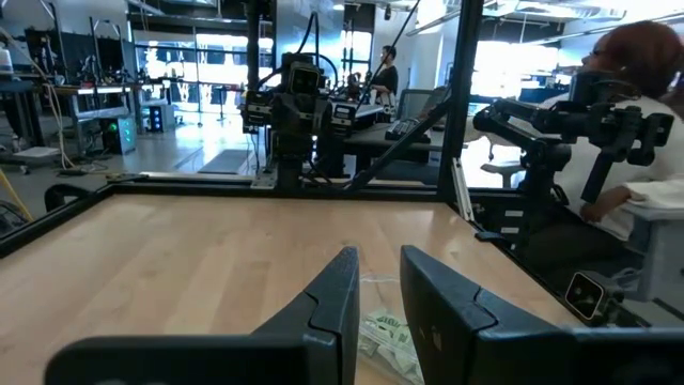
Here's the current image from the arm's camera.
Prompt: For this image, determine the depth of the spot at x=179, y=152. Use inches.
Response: ~179.0in

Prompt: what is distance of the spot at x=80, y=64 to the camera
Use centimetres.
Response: ~394.5cm

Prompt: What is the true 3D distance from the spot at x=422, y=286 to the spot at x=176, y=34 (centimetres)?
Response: ~545.9cm

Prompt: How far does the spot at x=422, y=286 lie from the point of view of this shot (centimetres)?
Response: ~8.3cm

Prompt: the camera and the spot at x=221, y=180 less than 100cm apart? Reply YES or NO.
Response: YES

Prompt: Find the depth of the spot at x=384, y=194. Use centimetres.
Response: ~76.8cm

